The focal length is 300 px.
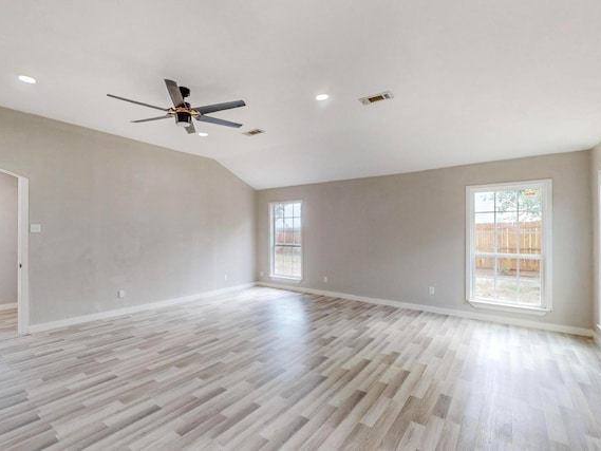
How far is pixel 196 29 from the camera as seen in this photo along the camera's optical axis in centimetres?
227

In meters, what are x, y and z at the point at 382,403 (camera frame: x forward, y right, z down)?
(2.50, 0.69, 1.49)

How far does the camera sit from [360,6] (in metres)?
2.00

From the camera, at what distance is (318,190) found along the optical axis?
680 cm

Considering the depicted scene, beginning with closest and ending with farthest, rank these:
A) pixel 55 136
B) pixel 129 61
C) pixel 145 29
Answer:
pixel 145 29
pixel 129 61
pixel 55 136

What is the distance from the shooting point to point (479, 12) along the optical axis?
6.54ft

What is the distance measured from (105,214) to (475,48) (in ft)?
17.8

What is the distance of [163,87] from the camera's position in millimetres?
3203

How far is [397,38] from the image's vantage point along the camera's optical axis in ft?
7.59

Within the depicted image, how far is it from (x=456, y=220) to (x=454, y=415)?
344 cm

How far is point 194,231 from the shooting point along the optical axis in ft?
20.5

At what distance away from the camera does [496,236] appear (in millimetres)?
4833

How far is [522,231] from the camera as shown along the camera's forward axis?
15.2 feet

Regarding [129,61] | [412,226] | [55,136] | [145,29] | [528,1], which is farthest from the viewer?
[412,226]

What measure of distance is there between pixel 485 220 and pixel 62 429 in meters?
5.71

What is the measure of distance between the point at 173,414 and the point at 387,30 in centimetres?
336

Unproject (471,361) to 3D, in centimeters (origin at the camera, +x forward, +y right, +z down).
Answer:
(331, 189, 151)

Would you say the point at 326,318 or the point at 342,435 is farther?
the point at 326,318

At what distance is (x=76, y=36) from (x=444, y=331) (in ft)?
17.2

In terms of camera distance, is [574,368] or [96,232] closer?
[574,368]

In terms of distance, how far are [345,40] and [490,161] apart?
11.8 feet

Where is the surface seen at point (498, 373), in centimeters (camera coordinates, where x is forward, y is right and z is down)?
(305, 201, 150)

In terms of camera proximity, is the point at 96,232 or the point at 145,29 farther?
the point at 96,232
